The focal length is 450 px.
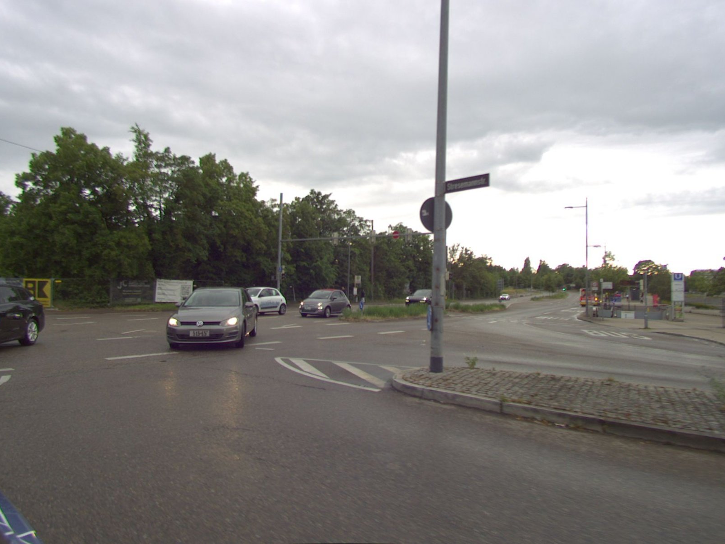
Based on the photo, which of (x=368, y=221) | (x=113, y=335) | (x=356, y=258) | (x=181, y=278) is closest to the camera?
(x=113, y=335)

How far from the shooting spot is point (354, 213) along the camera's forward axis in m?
64.1

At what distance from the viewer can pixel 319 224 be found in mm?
52829

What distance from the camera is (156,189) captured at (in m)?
30.6

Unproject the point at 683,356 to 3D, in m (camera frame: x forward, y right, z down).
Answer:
(12.16, 8.40, 2.15)

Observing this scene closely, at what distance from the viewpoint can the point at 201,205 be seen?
1490 inches

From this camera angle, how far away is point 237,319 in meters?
11.6

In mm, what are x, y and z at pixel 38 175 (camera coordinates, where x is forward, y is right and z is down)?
(31357, -23010, -6671)

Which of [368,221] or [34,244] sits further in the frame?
[368,221]

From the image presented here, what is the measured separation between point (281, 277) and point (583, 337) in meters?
27.1

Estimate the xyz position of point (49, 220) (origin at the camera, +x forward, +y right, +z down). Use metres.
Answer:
(30.29, -21.46, -3.44)

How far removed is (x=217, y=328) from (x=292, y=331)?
472 cm

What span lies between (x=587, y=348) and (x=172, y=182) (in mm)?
28434

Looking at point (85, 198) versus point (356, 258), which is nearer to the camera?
point (85, 198)

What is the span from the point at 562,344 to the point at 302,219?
163 ft

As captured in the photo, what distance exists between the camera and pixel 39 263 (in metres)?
32.6

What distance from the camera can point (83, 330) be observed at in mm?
13649

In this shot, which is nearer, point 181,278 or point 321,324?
point 321,324

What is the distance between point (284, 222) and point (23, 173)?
837 inches

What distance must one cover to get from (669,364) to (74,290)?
33105mm

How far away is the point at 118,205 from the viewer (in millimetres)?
30781

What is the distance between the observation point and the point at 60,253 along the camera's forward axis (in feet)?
98.1

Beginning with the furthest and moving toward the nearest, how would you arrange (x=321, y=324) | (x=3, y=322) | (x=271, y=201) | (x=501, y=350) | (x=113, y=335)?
(x=271, y=201) → (x=321, y=324) → (x=113, y=335) → (x=501, y=350) → (x=3, y=322)
